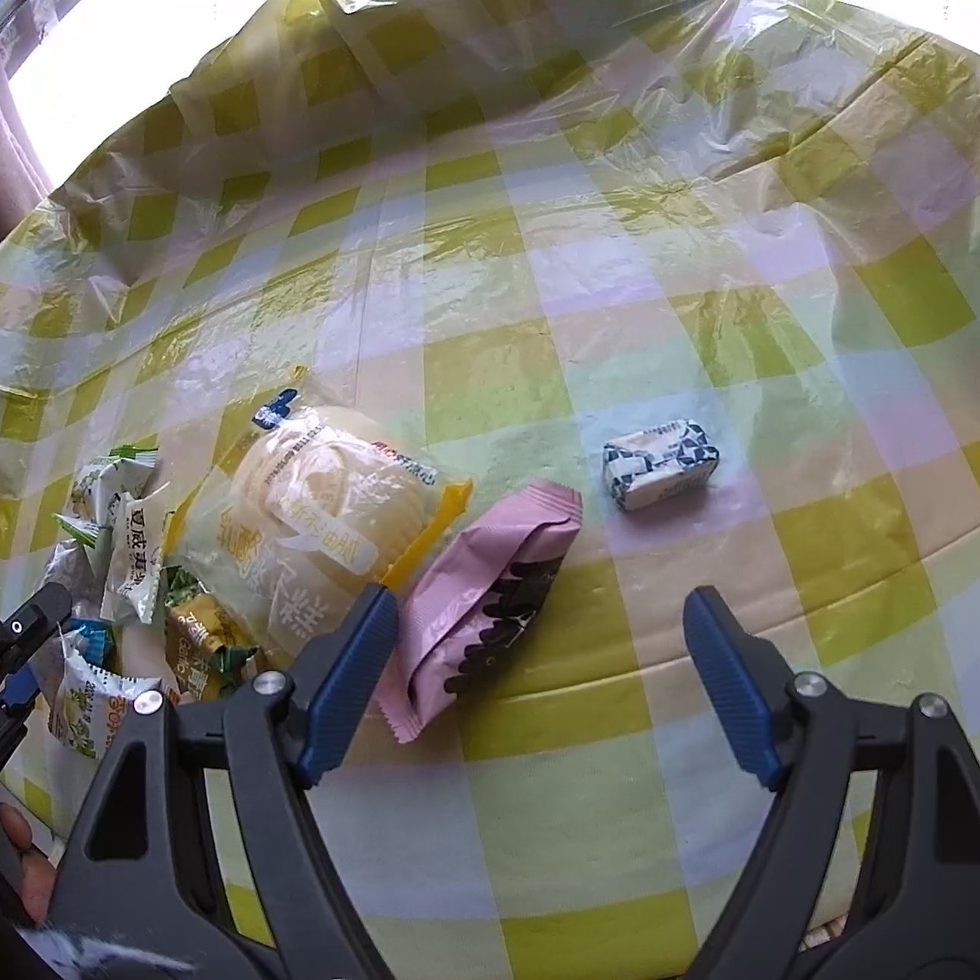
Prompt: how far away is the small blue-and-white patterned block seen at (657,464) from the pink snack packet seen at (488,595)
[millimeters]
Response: About 65 mm apart.

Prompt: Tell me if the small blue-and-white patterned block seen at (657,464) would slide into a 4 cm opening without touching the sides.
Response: yep

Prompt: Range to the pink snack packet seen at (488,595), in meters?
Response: The depth is 0.124 m.

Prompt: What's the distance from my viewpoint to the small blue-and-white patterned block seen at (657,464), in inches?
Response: That's 5.6 in.

